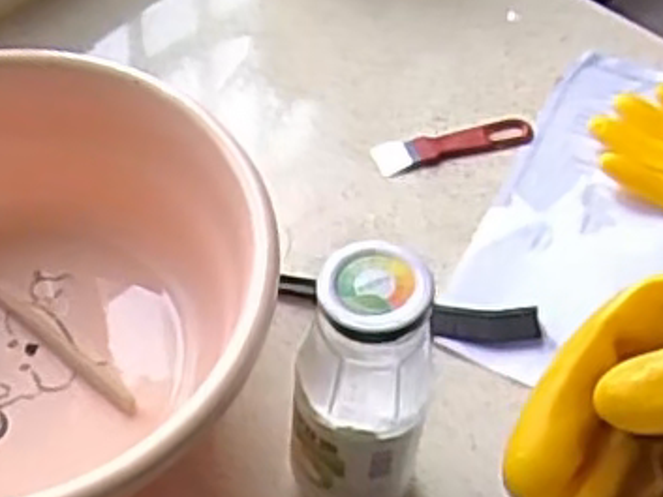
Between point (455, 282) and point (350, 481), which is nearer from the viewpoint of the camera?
point (350, 481)

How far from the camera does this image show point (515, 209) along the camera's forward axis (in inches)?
28.70

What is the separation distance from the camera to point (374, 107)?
78.3 centimetres

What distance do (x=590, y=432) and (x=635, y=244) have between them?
0.422 m

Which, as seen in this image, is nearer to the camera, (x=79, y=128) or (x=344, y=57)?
(x=79, y=128)

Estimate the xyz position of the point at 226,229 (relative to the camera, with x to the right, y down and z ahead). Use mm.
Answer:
(-60, -11, 618)

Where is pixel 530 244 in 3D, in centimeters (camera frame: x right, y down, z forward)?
(12.3, -0.3, 70.1)

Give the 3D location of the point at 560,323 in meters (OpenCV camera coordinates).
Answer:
(0.134, 0.043, 0.672)

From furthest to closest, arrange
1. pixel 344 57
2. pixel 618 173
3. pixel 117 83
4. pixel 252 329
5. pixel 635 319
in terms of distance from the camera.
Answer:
pixel 344 57 > pixel 618 173 > pixel 117 83 > pixel 252 329 > pixel 635 319

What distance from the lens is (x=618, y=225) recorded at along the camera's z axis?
0.719 meters

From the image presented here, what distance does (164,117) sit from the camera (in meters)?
0.628

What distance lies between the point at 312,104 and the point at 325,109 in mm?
10

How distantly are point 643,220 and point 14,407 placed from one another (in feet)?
1.337

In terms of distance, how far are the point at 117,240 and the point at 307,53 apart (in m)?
0.224

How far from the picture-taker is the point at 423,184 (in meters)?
0.736

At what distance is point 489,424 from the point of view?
2.052 feet

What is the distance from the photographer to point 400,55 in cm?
81.2

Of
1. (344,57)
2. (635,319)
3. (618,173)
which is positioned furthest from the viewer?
(344,57)

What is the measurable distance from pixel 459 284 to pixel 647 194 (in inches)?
5.89

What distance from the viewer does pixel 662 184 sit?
0.731 metres

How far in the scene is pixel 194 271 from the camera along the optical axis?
642mm

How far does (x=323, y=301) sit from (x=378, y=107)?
13.07 inches

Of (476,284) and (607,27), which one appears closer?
(476,284)
